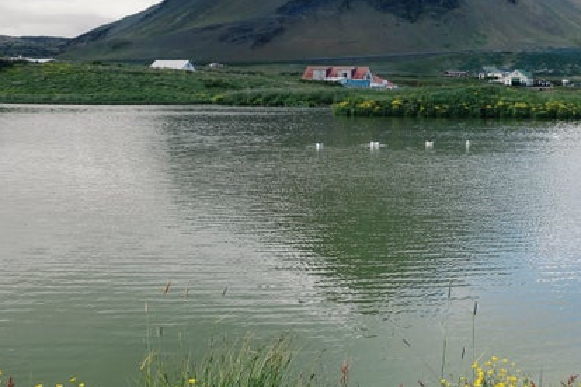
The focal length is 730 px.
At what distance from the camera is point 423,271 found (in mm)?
21737

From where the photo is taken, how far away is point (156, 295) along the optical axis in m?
19.7

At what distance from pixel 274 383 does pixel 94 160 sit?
40.5 m

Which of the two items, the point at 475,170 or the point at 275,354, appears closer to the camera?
the point at 275,354

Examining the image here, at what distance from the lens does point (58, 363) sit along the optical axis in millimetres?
15200

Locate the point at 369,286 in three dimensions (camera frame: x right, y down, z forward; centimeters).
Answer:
(222, 257, 2026)

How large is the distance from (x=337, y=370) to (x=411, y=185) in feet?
79.1

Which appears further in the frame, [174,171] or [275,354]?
[174,171]

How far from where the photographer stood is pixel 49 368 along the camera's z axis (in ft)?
49.2

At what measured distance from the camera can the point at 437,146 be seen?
57.6m

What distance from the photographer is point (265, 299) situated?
1926cm

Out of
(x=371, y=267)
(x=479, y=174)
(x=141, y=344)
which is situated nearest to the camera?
(x=141, y=344)

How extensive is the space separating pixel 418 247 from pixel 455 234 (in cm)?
251

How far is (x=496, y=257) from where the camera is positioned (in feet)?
76.3

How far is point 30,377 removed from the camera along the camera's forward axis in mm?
14458

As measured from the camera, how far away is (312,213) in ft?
99.7

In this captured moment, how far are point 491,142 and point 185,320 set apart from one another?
4820 cm

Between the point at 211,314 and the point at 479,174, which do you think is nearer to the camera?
the point at 211,314

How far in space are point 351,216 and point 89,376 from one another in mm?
16691

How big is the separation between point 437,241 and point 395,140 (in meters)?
37.7

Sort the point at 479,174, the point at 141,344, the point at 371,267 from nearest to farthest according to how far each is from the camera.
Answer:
the point at 141,344 → the point at 371,267 → the point at 479,174

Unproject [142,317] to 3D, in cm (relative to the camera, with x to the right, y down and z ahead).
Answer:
(-338, 288, 1790)

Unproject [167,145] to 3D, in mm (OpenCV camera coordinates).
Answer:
(-9240, -3763, 57924)
